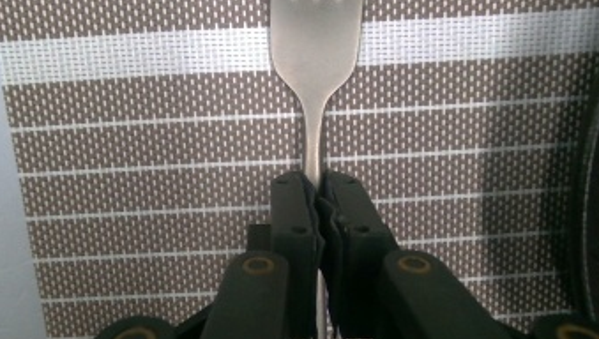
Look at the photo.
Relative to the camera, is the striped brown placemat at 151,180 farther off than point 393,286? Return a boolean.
true
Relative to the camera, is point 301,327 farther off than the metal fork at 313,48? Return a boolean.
false
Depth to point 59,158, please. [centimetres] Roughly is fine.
10 centimetres
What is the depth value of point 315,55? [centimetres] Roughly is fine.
10 centimetres
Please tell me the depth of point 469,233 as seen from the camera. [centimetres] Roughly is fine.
11 centimetres
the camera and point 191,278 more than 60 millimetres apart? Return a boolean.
true
